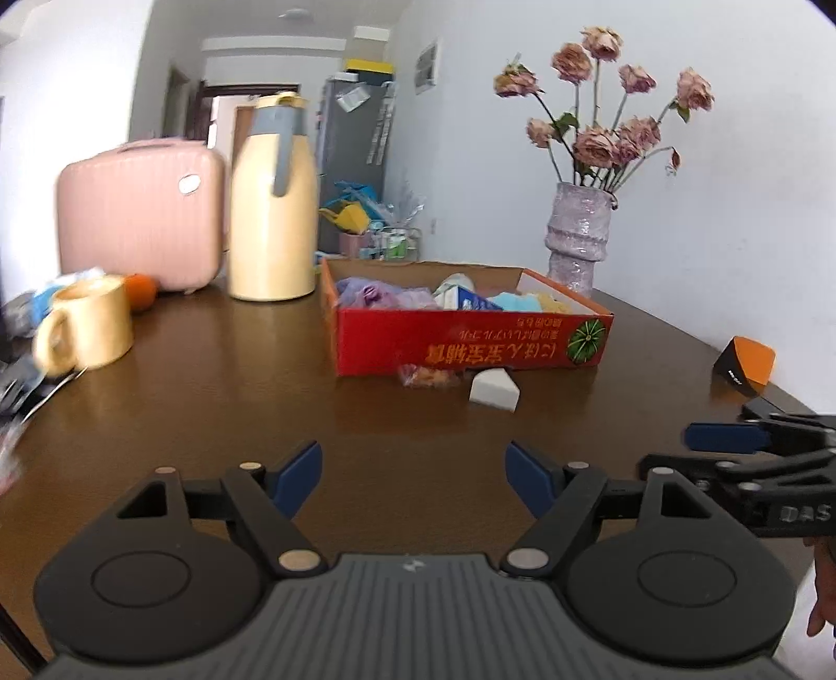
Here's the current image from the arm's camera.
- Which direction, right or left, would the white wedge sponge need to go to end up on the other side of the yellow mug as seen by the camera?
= left
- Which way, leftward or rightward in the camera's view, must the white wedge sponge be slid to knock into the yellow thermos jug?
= leftward
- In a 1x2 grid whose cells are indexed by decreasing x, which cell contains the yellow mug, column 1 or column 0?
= column 1
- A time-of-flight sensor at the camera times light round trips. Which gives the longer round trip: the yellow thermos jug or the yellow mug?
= the yellow thermos jug
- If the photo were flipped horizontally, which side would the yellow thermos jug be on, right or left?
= right
